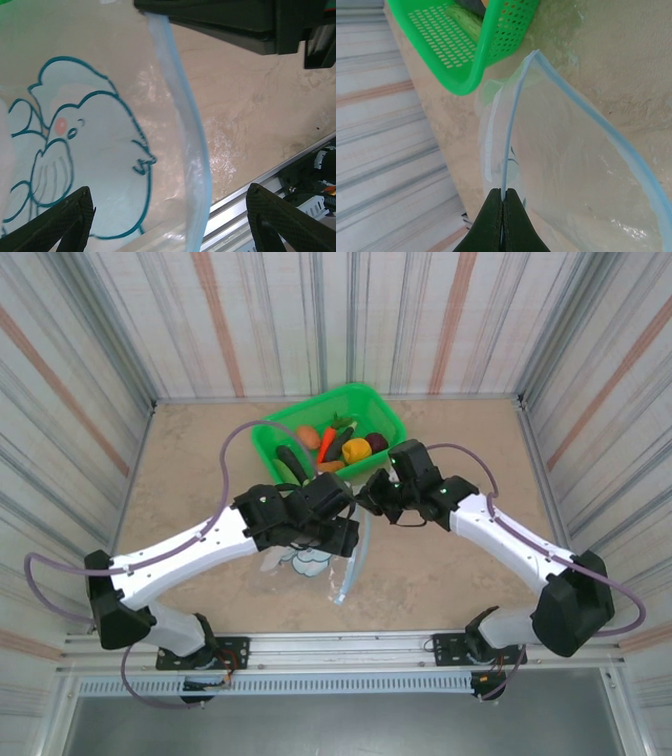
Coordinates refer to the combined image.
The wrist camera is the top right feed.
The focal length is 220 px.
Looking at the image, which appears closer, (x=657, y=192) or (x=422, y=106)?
(x=657, y=192)

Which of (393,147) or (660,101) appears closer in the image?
(660,101)

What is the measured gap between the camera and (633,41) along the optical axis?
7.64 inches

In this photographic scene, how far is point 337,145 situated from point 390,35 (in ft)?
1.236

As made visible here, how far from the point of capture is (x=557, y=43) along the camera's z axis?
0.822 ft

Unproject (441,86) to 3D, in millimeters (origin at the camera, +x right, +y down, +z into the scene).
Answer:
(-149, -94, 522)

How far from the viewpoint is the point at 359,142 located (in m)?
0.615

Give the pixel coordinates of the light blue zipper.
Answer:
(511, 122)

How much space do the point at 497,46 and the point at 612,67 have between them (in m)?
0.120

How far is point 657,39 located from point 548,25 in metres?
0.113

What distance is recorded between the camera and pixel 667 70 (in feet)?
0.599

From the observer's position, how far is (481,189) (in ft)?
1.792

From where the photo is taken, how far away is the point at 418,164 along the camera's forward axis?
0.694 m

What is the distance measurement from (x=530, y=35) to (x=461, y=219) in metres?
0.660

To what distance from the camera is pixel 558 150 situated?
0.302 metres

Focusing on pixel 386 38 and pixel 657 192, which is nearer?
pixel 657 192

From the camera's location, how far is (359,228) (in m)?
0.582

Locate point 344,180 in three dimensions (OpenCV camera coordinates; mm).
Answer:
(-432, 148, 581)
